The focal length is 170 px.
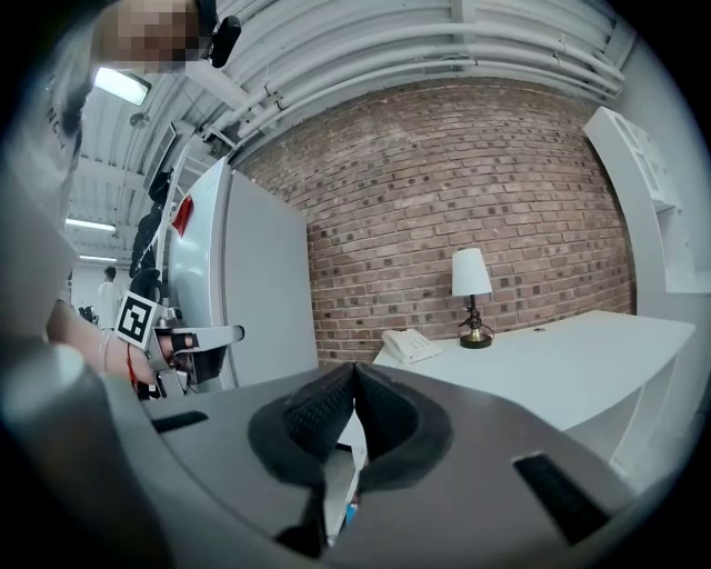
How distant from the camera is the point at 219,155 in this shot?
1228 millimetres

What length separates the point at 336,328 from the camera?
903mm

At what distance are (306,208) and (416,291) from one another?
0.827 m

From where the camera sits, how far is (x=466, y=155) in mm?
673

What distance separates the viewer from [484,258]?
0.656 m

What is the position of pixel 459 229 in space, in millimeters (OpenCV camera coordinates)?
(496, -248, 699)

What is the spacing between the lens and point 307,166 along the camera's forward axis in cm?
102.0

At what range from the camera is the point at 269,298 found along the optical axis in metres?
0.607

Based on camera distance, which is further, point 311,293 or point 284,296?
point 311,293

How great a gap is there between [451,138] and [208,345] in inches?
50.60

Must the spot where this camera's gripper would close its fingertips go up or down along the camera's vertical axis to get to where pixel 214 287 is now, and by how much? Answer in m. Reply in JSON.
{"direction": "up", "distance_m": 0.038}

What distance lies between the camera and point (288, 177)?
1.076 meters

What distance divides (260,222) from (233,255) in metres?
0.193

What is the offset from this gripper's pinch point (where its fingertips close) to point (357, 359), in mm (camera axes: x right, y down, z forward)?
(22, 363, 746)

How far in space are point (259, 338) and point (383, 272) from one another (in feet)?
2.014

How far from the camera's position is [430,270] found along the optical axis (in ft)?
2.441

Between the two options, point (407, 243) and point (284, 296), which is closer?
point (284, 296)

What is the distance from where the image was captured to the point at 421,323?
2.458 ft

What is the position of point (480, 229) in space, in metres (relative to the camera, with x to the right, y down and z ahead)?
(0.594, -0.248, 0.663)

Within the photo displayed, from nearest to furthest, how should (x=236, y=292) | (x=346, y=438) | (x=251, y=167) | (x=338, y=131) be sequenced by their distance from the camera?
(x=346, y=438)
(x=236, y=292)
(x=338, y=131)
(x=251, y=167)

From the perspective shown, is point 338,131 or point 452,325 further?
point 338,131

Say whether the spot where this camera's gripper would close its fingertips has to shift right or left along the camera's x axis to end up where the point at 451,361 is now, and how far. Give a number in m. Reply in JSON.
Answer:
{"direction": "right", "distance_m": 0.329}

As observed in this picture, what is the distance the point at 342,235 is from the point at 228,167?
2.029 ft

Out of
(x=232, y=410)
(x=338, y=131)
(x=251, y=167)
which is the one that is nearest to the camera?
(x=232, y=410)

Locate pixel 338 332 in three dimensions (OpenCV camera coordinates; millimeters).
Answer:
(-89, 280, 898)

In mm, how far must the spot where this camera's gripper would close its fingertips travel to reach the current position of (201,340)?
217

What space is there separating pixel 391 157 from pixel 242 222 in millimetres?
845
